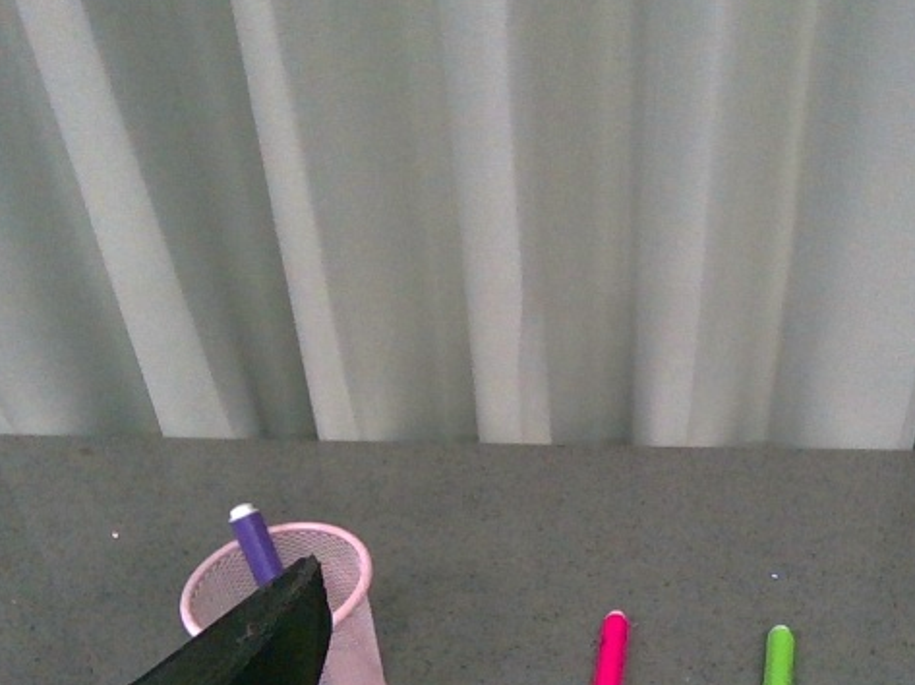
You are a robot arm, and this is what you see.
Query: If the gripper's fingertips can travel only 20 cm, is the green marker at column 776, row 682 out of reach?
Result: yes
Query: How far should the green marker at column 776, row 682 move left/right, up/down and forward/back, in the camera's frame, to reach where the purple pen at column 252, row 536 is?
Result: 26.4 cm to the left, 8.8 cm up and 5.5 cm back
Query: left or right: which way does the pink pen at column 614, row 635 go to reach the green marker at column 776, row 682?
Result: right
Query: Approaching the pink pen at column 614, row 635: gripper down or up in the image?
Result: down
